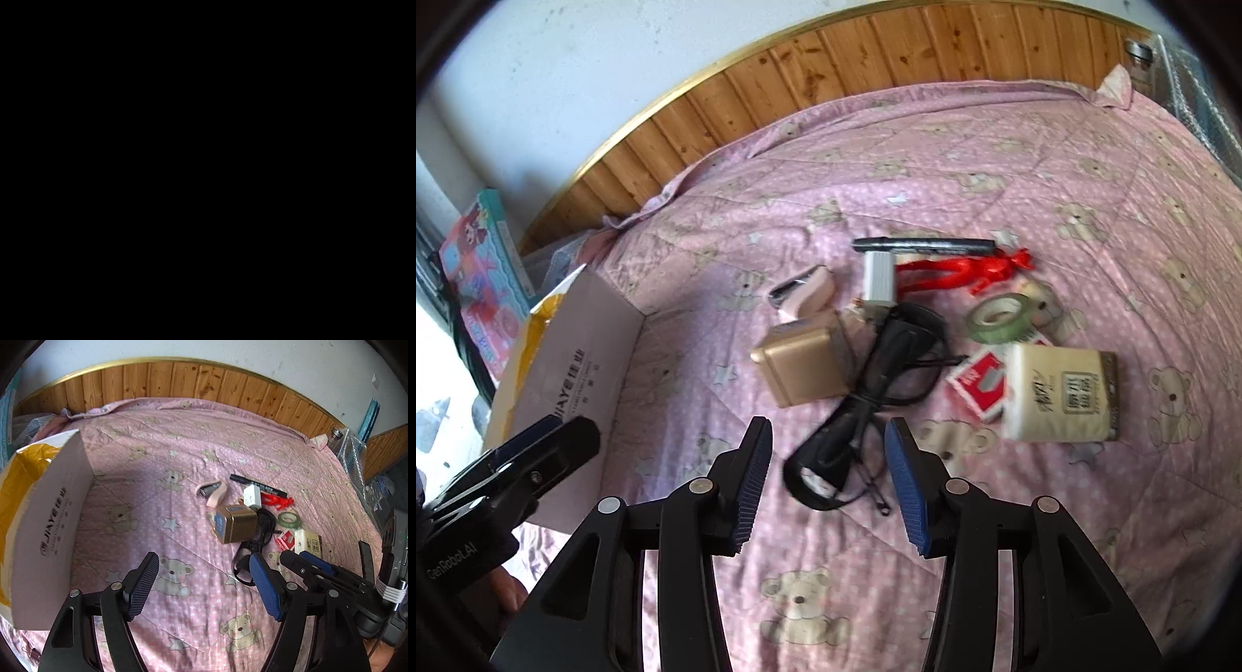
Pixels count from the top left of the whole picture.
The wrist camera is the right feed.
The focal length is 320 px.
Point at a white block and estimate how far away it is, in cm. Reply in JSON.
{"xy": [879, 276], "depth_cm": 22.5}
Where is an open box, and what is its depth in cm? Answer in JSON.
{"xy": [576, 372], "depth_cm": 27.2}
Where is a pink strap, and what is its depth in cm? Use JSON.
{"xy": [808, 294], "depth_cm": 26.6}
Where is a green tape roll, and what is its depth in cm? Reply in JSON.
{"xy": [999, 313], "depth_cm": 20.0}
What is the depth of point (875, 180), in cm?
36.1
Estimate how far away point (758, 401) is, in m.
0.251
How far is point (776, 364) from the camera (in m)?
0.201
